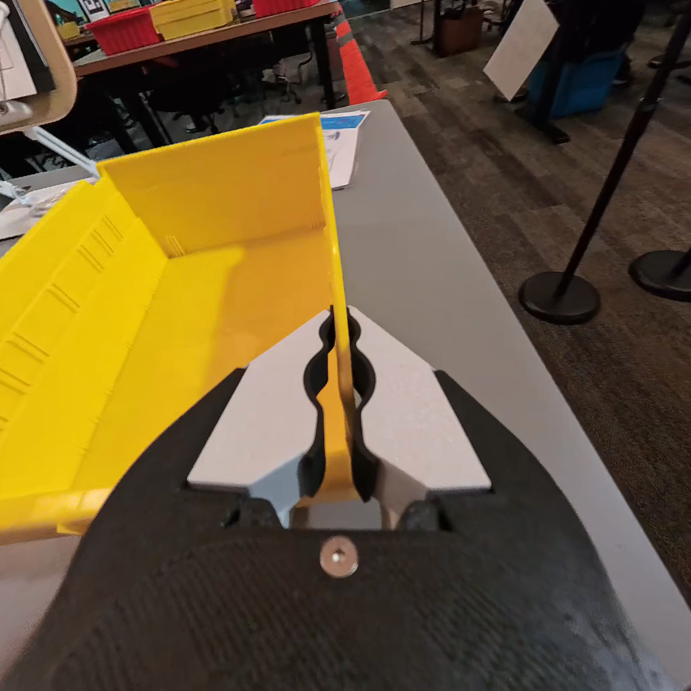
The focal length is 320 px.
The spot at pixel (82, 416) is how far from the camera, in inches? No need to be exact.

approx. 9 in

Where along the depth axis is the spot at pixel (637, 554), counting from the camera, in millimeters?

approx. 148 mm

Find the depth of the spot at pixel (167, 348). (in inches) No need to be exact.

approx. 10 in

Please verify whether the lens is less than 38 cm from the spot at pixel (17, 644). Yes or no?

yes

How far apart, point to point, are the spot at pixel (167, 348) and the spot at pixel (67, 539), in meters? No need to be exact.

approx. 0.14 m

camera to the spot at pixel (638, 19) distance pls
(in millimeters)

approx. 1879 mm

